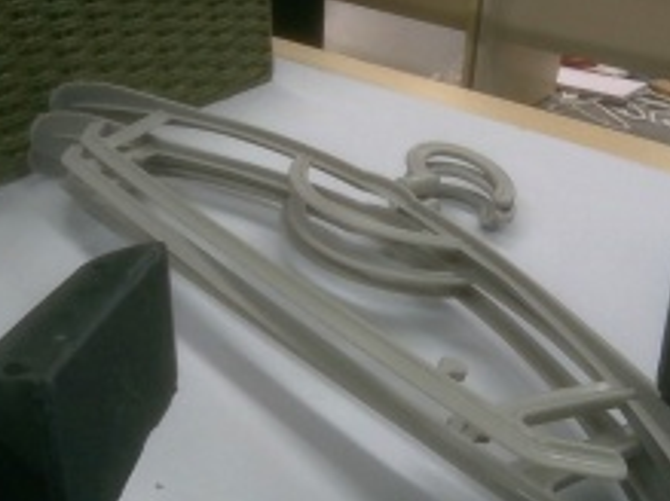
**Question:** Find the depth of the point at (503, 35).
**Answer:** 182.7 centimeters

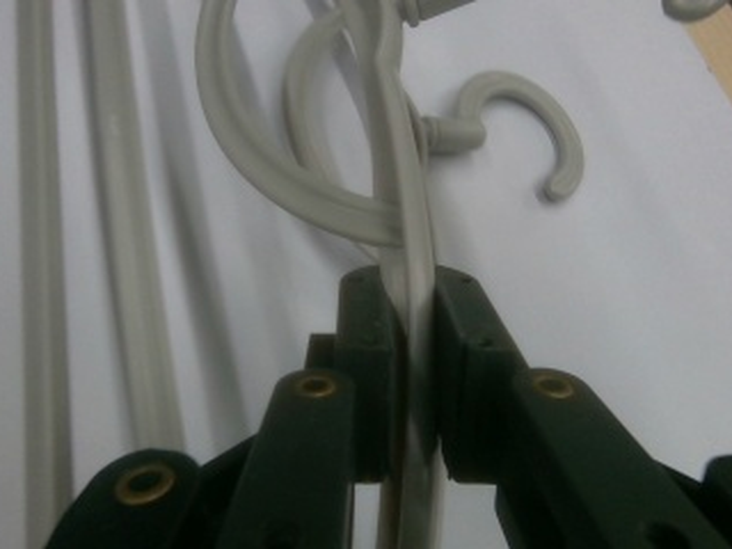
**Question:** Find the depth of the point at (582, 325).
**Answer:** 19.7 centimeters

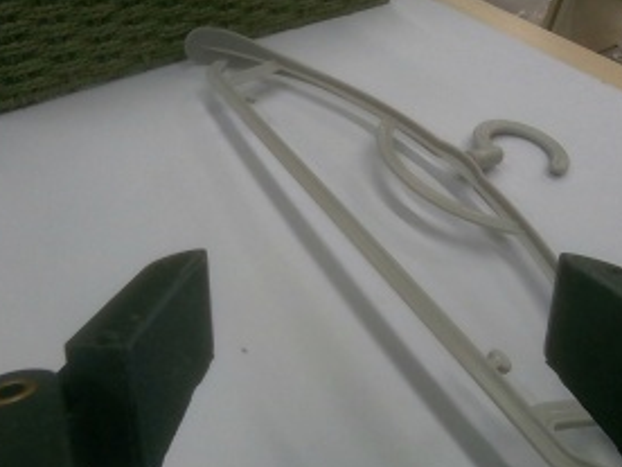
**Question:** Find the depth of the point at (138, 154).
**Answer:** 31.0 centimeters

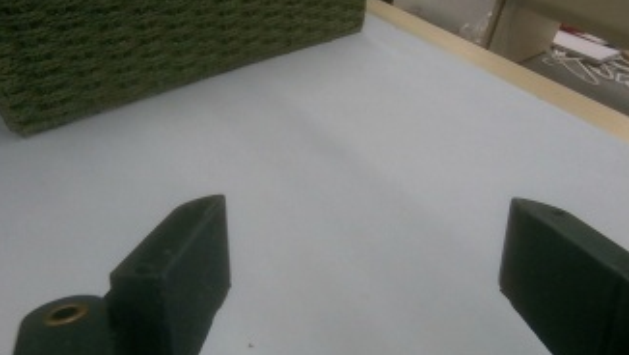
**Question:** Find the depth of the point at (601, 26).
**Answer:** 144.1 centimeters

